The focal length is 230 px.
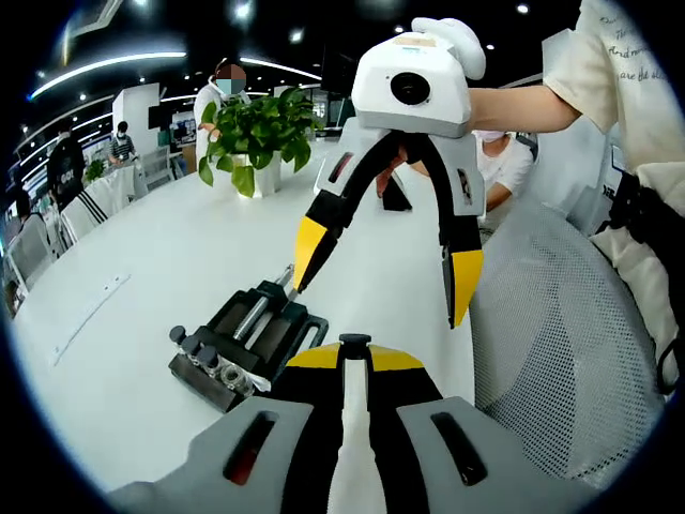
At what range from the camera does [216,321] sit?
236 mm

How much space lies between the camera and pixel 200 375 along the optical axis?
14.3cm

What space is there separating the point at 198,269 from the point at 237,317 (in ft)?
0.581

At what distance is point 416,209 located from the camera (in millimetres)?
577

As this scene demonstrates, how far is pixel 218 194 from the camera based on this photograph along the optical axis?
64.9 cm

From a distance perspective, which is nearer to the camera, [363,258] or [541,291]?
[541,291]

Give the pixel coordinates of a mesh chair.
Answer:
(557, 354)

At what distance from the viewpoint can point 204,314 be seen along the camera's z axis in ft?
0.836

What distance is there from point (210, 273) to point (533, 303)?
46.3cm

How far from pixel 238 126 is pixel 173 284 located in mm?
415

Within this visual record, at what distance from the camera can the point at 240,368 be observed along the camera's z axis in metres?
0.151

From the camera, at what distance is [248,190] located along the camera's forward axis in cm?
54.5

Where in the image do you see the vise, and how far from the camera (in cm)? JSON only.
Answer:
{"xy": [269, 327], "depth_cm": 22.2}

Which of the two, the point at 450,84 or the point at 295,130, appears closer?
the point at 450,84

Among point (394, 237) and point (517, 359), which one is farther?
point (394, 237)

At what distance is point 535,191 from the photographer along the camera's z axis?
25.1 cm

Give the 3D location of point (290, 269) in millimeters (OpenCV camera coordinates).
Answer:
(-77, 28, 285)

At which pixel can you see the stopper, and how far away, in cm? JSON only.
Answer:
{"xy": [353, 341], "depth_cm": 12.4}

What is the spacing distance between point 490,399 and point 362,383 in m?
0.153

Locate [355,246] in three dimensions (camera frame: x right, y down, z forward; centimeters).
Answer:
(1.0, -0.1, 41.1)
